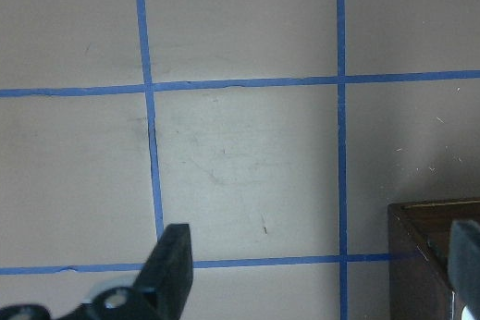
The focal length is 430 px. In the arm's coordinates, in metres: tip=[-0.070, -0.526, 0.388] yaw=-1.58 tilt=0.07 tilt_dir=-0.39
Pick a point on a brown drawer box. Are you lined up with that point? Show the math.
Brown drawer box: at (426, 308)
Going straight down, the gripper lands at: (298, 109)
Offset right in the image ≈ 0.120 m
Offset up in the image ≈ -0.181 m
Image right, in the arm's axes = (cos(yaw), sin(yaw)) = (cos(-1.58), sin(-1.58)) = (-0.009, -1.000)
Image up, in the arm's axes = (-sin(yaw), cos(yaw)) = (1.000, -0.009)
Move = offset right · image right + offset up · image up = 0.120 · (-0.009, -1.000) + (-0.181) · (1.000, -0.009) = (-0.182, -0.118) m
New position = tip + move = (-0.070, -0.526) + (-0.182, -0.118) = (-0.252, -0.644) m
Distance to move = √((-0.182)² + (-0.118)²) = 0.217 m
Lined up (within 0.02 m)? 0.217 ≥ 0.02, so no
